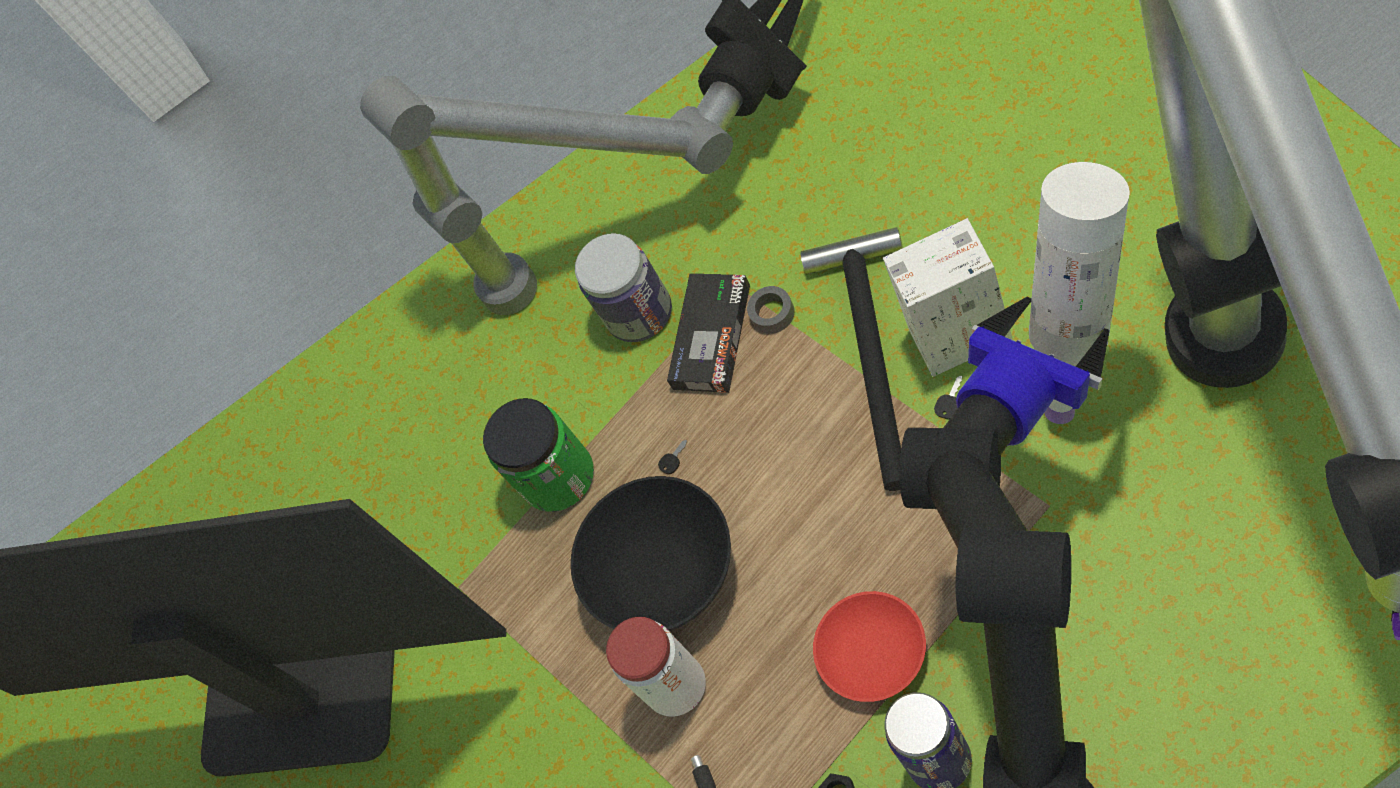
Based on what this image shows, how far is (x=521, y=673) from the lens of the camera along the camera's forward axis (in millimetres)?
1794

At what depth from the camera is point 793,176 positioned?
1970 millimetres

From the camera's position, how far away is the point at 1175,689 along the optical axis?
1601mm

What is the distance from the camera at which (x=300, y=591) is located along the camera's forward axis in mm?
1569

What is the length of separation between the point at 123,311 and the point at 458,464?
1.715m

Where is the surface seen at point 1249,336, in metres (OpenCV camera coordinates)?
(0.540, -0.057, 1.678)

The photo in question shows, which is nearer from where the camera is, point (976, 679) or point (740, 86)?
point (976, 679)

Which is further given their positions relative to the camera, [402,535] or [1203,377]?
[402,535]

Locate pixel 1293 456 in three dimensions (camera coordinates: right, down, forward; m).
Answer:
(0.579, 0.061, 1.666)

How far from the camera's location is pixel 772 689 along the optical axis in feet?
5.606

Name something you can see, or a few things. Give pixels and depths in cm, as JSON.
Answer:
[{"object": "jar", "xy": [927, 741], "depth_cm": 150.5}, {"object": "bowl", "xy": [651, 553], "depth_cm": 180.6}]

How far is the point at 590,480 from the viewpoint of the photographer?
1858 millimetres

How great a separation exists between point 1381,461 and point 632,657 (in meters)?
0.720

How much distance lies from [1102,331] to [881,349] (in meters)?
0.292

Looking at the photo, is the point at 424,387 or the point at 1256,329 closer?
the point at 1256,329

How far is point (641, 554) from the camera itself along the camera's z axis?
71.21 inches

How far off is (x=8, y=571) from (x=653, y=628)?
22.91 inches

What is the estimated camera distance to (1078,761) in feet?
4.608
